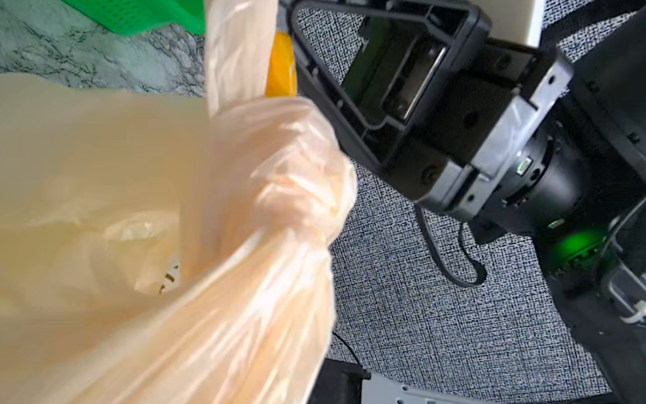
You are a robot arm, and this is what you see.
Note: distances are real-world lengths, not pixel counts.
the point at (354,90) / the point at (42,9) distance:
0.333 meters
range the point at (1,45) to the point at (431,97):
0.328 meters
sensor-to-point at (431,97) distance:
0.183 meters
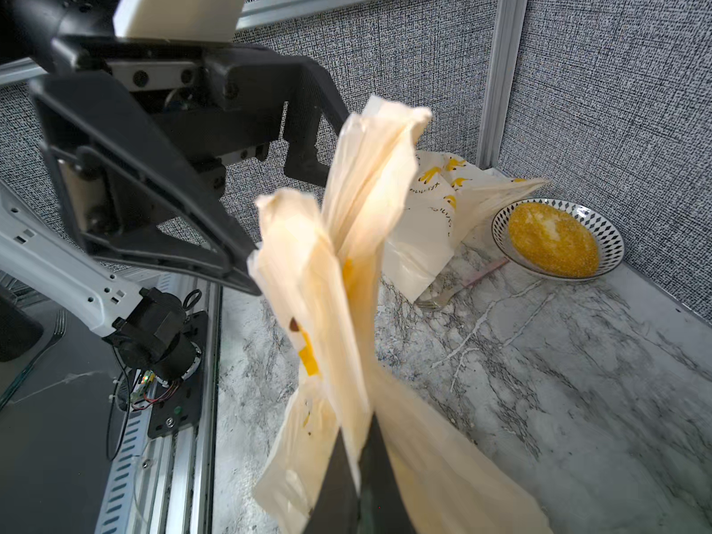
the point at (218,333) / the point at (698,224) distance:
0.794 meters
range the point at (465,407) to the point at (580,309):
0.251 meters
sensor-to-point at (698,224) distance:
0.436 meters
